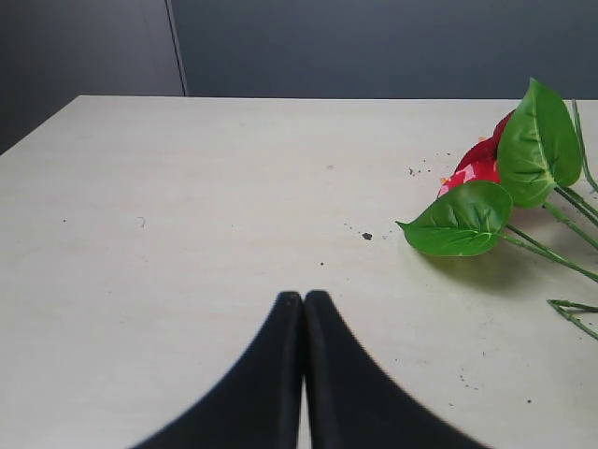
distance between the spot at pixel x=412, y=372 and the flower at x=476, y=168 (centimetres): 17.7
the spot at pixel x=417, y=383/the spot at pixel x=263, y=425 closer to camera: spot at pixel x=263, y=425
